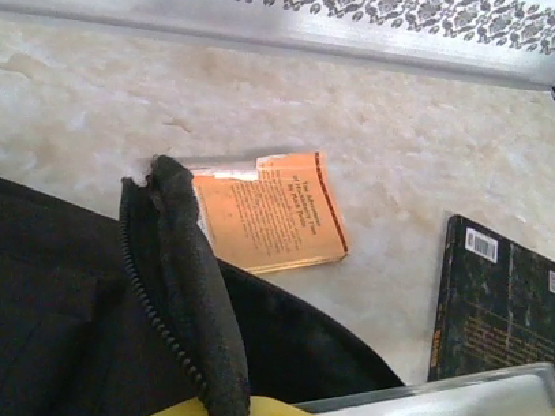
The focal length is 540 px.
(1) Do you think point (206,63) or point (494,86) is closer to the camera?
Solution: point (206,63)
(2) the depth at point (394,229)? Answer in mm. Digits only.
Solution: 571
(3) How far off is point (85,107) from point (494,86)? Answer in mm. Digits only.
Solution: 576
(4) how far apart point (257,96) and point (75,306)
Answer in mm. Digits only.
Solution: 325
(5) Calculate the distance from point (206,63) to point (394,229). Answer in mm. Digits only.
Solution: 268
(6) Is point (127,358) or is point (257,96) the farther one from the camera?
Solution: point (257,96)
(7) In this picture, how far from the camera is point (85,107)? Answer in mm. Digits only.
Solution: 492
